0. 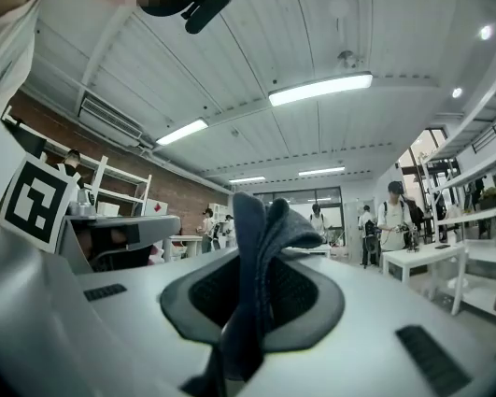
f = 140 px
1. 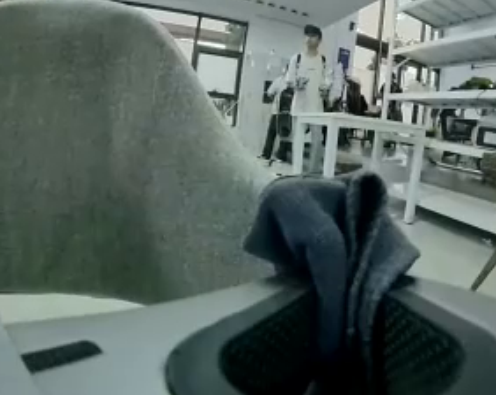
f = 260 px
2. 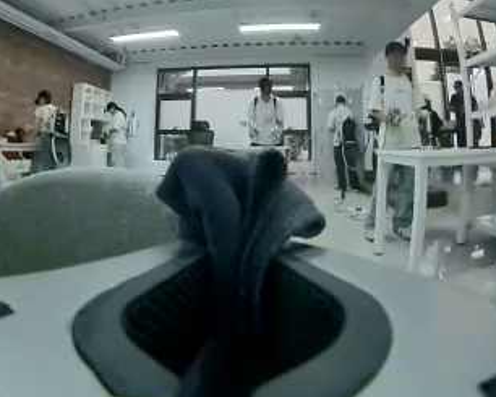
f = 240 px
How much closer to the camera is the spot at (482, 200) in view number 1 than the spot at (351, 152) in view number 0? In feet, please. 3.8 ft
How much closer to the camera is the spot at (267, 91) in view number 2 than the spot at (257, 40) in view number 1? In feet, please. 5.6 ft
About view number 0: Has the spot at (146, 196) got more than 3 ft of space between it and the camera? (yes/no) yes
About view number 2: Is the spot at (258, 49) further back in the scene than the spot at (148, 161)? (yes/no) no
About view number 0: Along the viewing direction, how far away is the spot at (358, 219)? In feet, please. 12.4 ft
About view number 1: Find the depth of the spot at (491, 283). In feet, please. 2.9 ft
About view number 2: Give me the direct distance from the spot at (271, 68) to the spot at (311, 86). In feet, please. 3.0 ft
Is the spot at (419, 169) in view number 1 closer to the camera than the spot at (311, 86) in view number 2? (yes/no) yes
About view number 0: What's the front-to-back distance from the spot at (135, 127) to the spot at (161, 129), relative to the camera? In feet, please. 1.2 ft
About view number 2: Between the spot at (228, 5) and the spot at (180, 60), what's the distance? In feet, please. 6.9 ft
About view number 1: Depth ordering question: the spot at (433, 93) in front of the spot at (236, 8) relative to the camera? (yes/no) yes
